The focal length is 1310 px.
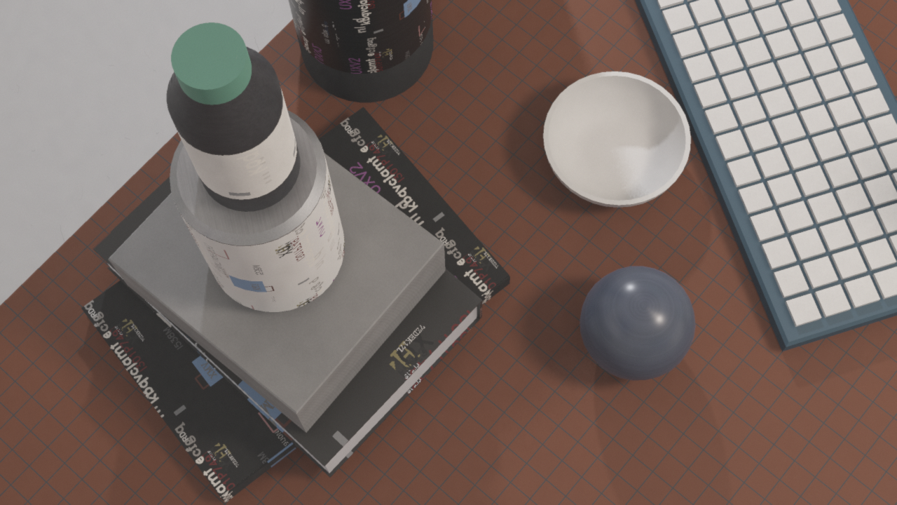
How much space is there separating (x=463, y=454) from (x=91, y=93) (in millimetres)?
922

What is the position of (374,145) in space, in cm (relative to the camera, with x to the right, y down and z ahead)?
(-4.7, -6.8, 83.0)

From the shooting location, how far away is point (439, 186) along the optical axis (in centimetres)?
83.5

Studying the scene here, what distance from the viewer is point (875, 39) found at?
868 mm

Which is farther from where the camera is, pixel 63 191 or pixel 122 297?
pixel 63 191

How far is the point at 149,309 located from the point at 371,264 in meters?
0.16

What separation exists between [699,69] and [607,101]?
0.06 meters

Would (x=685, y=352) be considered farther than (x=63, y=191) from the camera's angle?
No

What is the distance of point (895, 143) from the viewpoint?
823 mm

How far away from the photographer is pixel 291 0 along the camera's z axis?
0.78 m

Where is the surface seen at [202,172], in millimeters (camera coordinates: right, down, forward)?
(-108, -35, 580)

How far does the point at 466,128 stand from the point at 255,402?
8.86 inches

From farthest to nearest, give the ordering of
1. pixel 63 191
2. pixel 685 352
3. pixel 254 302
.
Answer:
1. pixel 63 191
2. pixel 685 352
3. pixel 254 302

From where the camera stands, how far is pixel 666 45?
852 mm

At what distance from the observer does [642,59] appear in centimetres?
86.5

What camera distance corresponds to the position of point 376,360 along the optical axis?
2.447ft

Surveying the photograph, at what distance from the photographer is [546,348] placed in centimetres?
79.7
